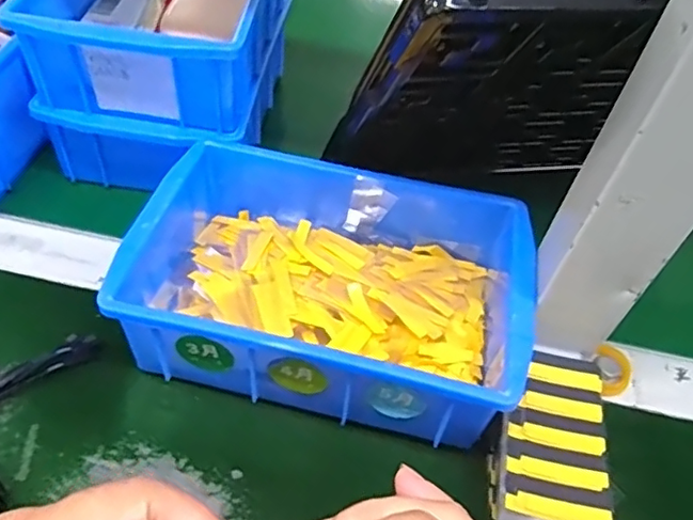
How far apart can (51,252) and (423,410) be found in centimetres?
24.5

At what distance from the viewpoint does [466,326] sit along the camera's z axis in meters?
0.335

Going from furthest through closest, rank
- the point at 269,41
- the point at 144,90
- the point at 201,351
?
the point at 269,41
the point at 144,90
the point at 201,351

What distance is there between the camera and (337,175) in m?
0.349

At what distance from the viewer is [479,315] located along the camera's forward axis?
34.2cm

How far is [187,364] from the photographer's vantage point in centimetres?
30.4

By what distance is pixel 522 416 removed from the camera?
0.287 metres

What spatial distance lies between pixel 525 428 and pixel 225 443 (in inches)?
5.75

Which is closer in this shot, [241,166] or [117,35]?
[117,35]

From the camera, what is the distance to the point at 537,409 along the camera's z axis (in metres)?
0.291

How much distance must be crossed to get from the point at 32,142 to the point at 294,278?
221mm

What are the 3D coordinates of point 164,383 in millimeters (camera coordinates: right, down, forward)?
(-96, 65, 321)

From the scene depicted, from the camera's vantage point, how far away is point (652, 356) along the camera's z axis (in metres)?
0.366

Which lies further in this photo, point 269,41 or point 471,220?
point 269,41

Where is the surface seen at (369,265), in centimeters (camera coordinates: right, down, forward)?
(1.4, 0.3, 35.8)

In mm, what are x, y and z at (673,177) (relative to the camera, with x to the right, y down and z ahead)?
(123, -31, 231)

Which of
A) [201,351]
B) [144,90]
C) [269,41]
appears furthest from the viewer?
[269,41]

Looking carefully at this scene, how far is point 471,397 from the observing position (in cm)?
26.3

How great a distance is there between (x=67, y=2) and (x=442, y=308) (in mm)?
298

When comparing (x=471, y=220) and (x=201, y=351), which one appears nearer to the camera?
(x=201, y=351)

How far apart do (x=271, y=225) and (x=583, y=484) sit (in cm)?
21.8

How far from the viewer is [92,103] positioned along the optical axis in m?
0.360

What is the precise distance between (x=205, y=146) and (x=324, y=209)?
0.081 m
